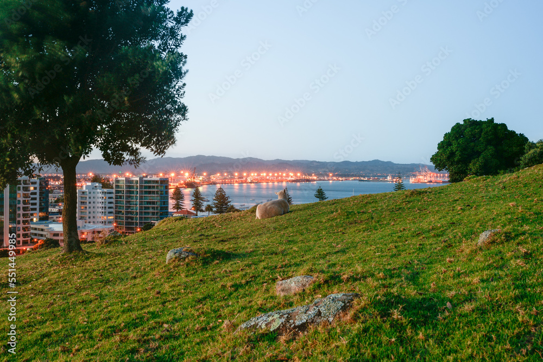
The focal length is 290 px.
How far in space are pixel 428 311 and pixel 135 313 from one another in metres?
6.77

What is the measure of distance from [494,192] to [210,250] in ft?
55.1

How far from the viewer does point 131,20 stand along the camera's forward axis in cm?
1494

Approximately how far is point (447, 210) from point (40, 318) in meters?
17.6

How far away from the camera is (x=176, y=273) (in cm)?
1063

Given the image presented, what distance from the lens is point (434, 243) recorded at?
10.3 meters

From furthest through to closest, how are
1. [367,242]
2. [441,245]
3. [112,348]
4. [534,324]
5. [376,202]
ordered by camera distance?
[376,202] > [367,242] > [441,245] > [112,348] > [534,324]

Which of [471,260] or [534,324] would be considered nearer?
[534,324]

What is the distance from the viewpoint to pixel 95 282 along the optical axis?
10914 millimetres

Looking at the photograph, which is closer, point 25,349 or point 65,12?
point 25,349

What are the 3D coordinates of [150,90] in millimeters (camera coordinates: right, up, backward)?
(-6269, 4705, -14984)

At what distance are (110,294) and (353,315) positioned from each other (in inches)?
318

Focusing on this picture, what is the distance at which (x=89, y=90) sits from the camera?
1477cm

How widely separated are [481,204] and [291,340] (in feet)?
49.0

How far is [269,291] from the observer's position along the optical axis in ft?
25.7

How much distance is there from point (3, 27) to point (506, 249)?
20151mm

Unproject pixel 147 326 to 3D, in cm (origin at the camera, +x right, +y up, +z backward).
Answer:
(-282, -332, -659)

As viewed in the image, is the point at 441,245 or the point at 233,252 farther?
the point at 233,252

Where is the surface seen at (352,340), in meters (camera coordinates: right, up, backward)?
(1.23, -2.43, -4.39)

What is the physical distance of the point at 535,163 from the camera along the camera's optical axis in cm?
3525

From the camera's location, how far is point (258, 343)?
16.1ft

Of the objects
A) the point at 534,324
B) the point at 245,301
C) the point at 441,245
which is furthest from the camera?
the point at 441,245

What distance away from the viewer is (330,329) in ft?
15.6
